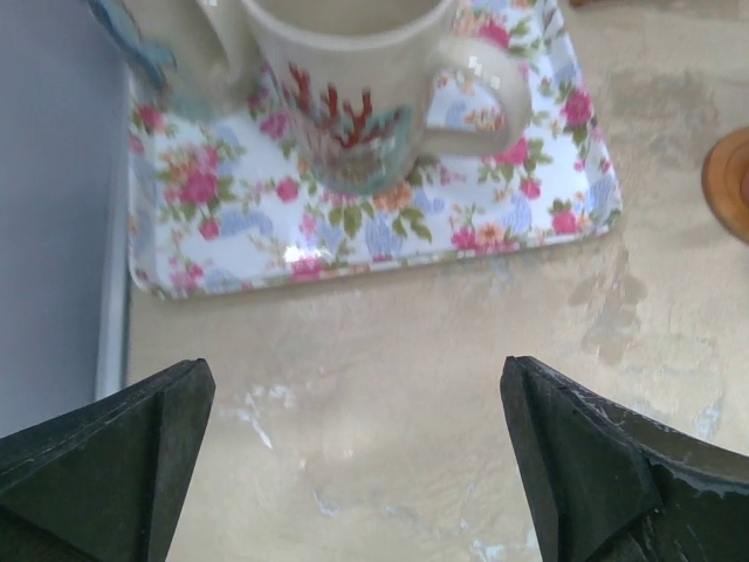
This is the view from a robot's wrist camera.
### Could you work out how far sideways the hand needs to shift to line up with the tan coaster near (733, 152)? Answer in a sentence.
The left-right offset of the tan coaster near (733, 152) with respect to the end effector is 234 mm to the right.

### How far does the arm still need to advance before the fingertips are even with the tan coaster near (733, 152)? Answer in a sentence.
The forward offset of the tan coaster near (733, 152) from the gripper's fingertips along the approach axis is 199 mm.

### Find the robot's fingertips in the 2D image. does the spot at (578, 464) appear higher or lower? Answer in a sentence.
In the 2D image, the spot at (578, 464) appears lower than the robot's fingertips.

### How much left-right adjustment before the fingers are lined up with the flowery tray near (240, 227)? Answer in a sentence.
The off-center distance of the flowery tray from the gripper centerline is 81 mm to the left.

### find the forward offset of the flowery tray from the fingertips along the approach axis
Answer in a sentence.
The gripper's remaining advance to be level with the flowery tray is 156 mm.

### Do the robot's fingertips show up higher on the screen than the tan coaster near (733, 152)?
No.

